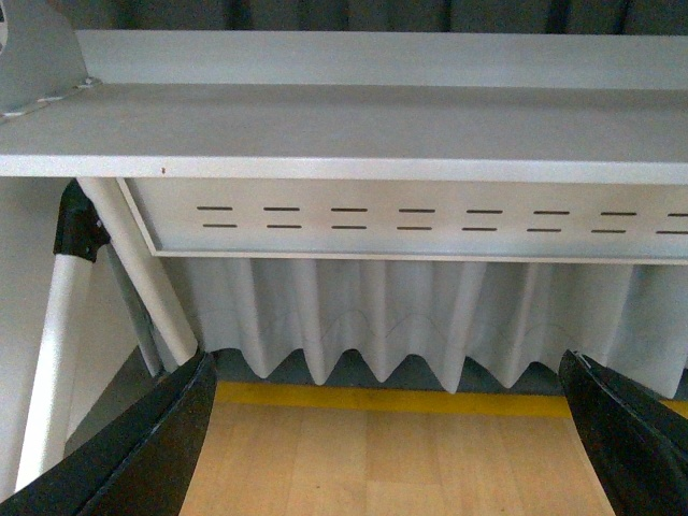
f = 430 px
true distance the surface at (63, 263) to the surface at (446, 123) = 18.0 inches
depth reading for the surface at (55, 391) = 17.9 inches
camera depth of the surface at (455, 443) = 28.5 inches
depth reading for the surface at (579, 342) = 27.4 inches
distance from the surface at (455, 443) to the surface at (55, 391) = 23.2 inches
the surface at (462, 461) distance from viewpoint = 27.4 inches
